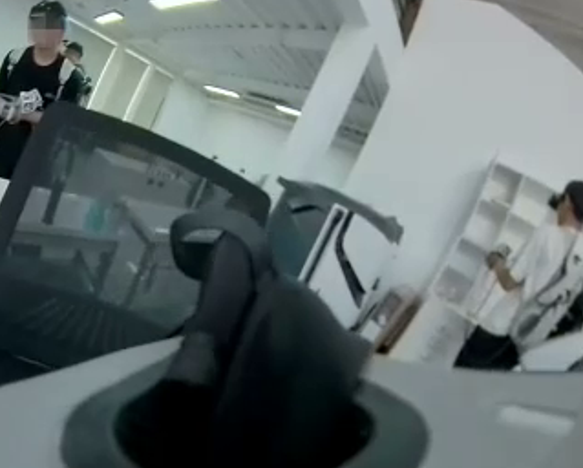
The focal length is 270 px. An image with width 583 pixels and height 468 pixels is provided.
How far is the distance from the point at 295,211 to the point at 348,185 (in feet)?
4.890

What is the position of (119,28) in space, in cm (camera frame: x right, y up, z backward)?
(-311.0, 396.6, -372.0)

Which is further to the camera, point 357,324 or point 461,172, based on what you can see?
point 461,172

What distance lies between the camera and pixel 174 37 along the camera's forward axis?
11.503 feet

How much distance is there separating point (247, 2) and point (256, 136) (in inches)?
133.08

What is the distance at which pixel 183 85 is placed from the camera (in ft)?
16.801

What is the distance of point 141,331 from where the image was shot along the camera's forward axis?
0.438m

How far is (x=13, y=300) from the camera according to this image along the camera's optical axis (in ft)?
1.026

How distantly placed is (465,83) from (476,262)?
1649mm

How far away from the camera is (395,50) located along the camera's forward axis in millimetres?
2359

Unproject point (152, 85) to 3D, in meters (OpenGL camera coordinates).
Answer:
(-2.754, 3.083, -4.666)

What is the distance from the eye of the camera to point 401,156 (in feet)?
8.485

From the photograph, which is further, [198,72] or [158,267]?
[198,72]

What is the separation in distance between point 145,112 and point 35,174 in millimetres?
5719

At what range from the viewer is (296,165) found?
6.420ft

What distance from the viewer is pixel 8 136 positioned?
82.7 cm

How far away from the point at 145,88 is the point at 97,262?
5.791 m

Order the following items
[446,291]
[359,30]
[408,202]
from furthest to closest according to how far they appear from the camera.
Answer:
[408,202]
[446,291]
[359,30]

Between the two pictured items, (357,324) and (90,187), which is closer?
(90,187)

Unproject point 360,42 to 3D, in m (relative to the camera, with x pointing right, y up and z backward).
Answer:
(0.594, 1.418, -1.851)

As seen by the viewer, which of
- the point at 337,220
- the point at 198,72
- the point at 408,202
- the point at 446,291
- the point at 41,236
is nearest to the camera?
the point at 41,236

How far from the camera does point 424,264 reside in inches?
95.82

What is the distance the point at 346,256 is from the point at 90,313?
1192mm
